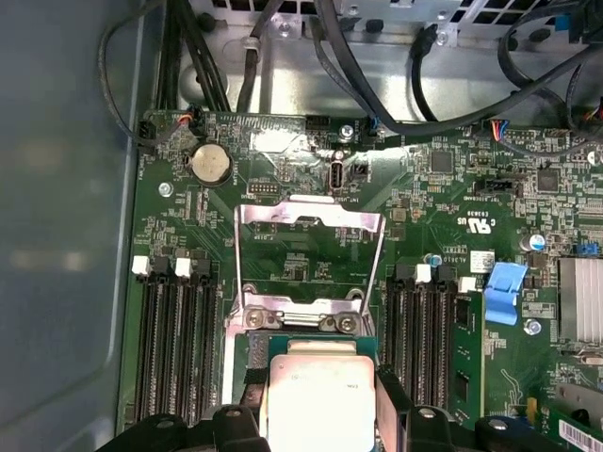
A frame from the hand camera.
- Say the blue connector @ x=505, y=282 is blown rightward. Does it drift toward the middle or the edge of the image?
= the edge
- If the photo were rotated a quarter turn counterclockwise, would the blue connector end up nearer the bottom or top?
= top
